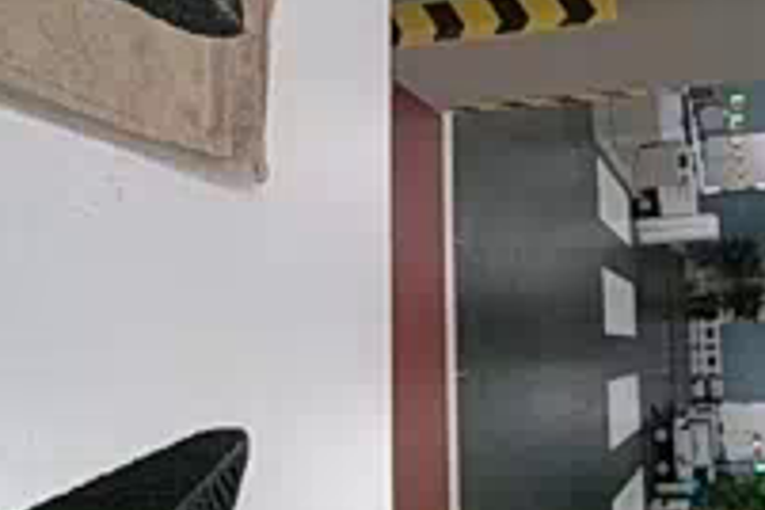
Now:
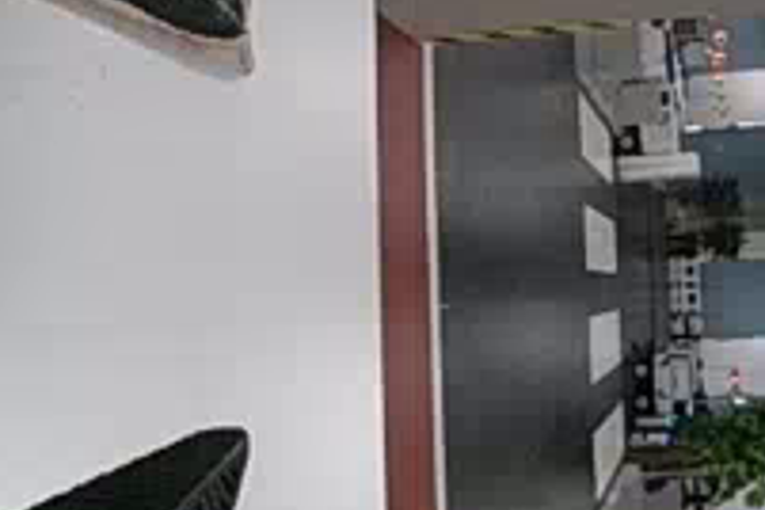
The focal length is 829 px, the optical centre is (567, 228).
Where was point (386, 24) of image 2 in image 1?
[404, 93]
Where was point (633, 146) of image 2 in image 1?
[652, 208]
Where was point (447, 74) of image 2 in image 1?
[465, 139]
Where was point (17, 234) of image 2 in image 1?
[26, 359]
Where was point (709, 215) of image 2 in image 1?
[728, 276]
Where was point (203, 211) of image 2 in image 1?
[214, 319]
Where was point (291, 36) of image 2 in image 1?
[306, 138]
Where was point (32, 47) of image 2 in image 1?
[50, 173]
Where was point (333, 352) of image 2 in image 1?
[342, 450]
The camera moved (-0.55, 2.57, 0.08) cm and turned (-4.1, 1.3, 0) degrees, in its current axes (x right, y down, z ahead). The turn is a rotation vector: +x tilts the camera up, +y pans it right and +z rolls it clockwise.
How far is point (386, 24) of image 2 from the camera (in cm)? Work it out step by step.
Same point in image 1: (404, 93)
Lens distortion: small
With the camera's turn undone = (404, 93) rotated by (4.1, -1.3, 0) degrees = (382, 30)
Disparity in y = 30 - 24 = 6 px, too small to triangulate
Depth by eye: about 285.9 cm
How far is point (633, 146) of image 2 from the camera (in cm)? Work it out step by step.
Same point in image 1: (652, 208)
Lens distortion: small
With the camera's turn undone = (652, 208) rotated by (4.1, -1.3, 0) degrees = (633, 149)
Disparity in y = 149 - 146 = 3 px, too small to triangulate
Depth by eye: about 924.9 cm
